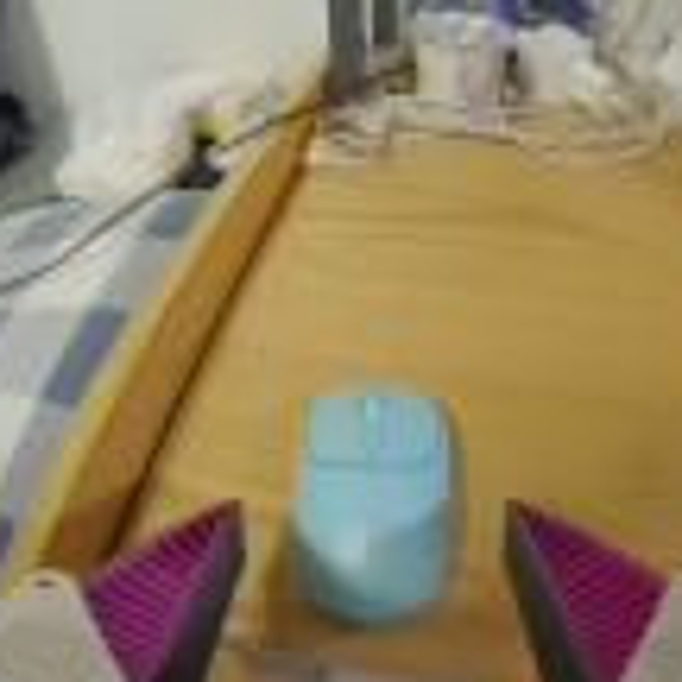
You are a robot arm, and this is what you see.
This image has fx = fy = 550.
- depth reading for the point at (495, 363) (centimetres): 28
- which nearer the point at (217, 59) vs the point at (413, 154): point at (413, 154)
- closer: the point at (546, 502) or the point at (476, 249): point at (546, 502)
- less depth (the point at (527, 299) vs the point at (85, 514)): point at (85, 514)
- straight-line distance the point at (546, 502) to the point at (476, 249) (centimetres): 17
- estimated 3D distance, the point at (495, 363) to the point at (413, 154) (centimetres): 21
